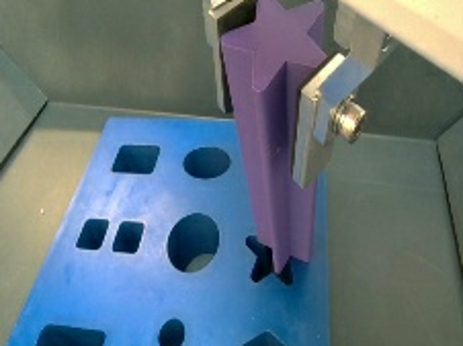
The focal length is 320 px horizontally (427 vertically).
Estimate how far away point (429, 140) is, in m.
0.365
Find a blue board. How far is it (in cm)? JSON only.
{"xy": [144, 324], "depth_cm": 22.9}
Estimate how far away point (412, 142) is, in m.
0.367
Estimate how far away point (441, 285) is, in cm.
28.2
